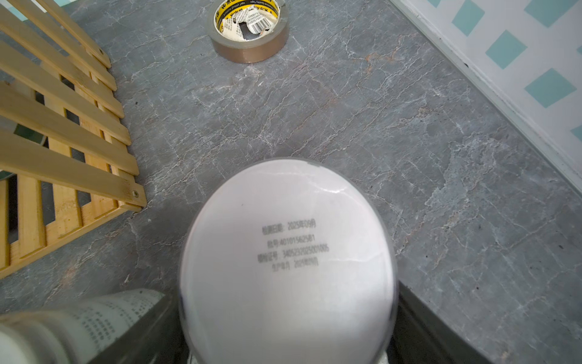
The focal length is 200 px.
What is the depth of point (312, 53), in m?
0.249
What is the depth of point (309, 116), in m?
0.221
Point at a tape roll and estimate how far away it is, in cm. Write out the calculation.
Position in the image: (253, 51)
Edges: (206, 31), (288, 31)
Size in pixels = 288 - 206 = 82 px
Actual size ≈ 9.8 cm
Distance = focal length × actual size / size in pixels = 200 × 9.8 / 82 = 23.9 cm
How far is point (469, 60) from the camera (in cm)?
27.4
